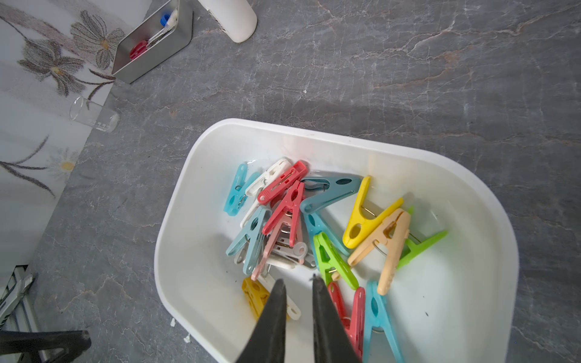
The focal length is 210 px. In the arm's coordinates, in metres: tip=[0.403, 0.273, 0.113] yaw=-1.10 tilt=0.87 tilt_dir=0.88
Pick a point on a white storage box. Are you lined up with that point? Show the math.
White storage box: pixel (451, 296)
Spot straight below the gripper: (338, 273)
Offset right in the picture ≈ 0.075 m
Offset up in the picture ≈ -0.011 m
Picture right, in the arm's axes = (cos(yaw), sin(yaw)) = (cos(-1.10), sin(-1.10)) = (0.454, -0.891)
Picture up, in the arm's axes = (-sin(yaw), cos(yaw)) = (0.891, 0.454)
Move = offset right · picture right + offset up · picture up = 0.075 · (0.454, -0.891) + (-0.011) · (0.891, 0.454) = (0.024, -0.072) m
Target = tip + move = (0.403, 0.273) + (0.024, -0.072) = (0.427, 0.201) m
Length of the move = √(0.024² + (-0.072)²) = 0.076 m
Lined up (within 0.02 m)? 0.076 ≥ 0.02, so no
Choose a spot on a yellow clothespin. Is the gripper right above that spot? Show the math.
Yellow clothespin: pixel (362, 226)
Spot straight below the gripper: (338, 273)
Offset right in the picture ≈ 0.021 m
Offset up in the picture ≈ 0.034 m
Picture right, in the arm's axes = (cos(yaw), sin(yaw)) = (cos(-1.10), sin(-1.10)) = (0.454, -0.891)
Picture up, in the arm's axes = (-sin(yaw), cos(yaw)) = (0.891, 0.454)
Move = offset right · picture right + offset up · picture up = 0.021 · (0.454, -0.891) + 0.034 · (0.891, 0.454) = (0.040, -0.003) m
Target = tip + move = (0.403, 0.273) + (0.040, -0.003) = (0.443, 0.270) m
Length of the move = √(0.040² + (-0.003)²) = 0.040 m
Lined up (within 0.02 m)? 0.040 ≥ 0.02, so no
